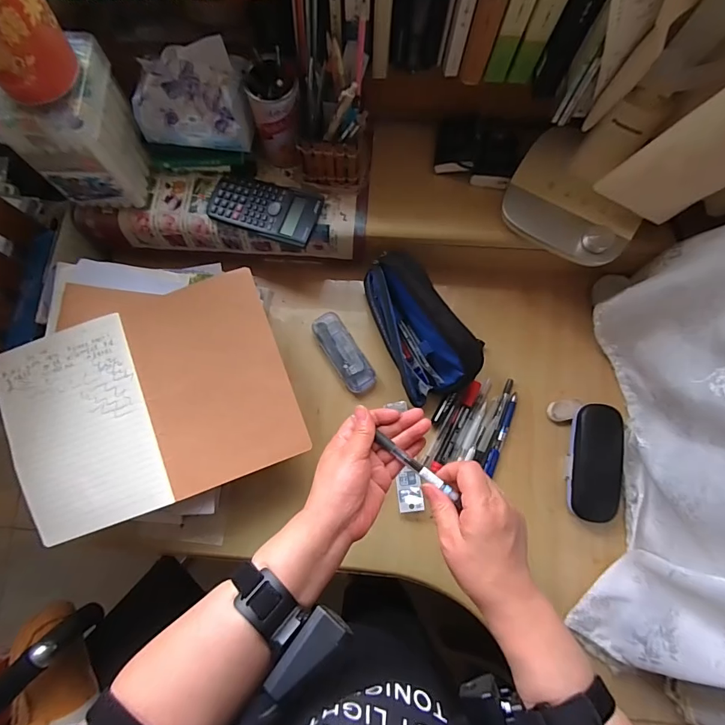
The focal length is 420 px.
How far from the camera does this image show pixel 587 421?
58.5 cm

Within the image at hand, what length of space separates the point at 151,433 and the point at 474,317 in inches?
19.42

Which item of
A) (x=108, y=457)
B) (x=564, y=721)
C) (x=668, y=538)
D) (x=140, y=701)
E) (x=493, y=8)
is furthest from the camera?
(x=668, y=538)

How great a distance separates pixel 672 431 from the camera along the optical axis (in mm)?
560

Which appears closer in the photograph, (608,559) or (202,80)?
(202,80)

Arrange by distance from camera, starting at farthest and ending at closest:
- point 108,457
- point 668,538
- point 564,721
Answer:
1. point 668,538
2. point 108,457
3. point 564,721

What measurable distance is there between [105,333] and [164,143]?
0.26 metres

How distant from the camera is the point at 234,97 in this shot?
19.90 inches

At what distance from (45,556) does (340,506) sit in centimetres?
139.5

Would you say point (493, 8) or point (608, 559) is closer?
point (493, 8)

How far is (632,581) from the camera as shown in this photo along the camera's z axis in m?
0.54

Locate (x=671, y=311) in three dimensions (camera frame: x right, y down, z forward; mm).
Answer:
(370, -59, 527)

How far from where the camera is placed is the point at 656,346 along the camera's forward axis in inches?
22.24

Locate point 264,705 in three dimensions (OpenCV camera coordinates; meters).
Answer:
(-0.074, 0.258, 0.295)

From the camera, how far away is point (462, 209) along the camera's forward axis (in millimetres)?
594

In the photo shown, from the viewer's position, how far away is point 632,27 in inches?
15.92

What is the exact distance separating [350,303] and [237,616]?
46.8 cm

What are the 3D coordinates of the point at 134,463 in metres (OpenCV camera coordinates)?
(-0.284, 0.126, 0.494)

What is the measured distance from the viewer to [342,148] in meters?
0.52

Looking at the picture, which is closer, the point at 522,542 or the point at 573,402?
the point at 522,542

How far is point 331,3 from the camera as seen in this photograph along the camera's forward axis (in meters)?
0.45

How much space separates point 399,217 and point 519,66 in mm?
208

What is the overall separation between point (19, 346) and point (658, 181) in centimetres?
78.8
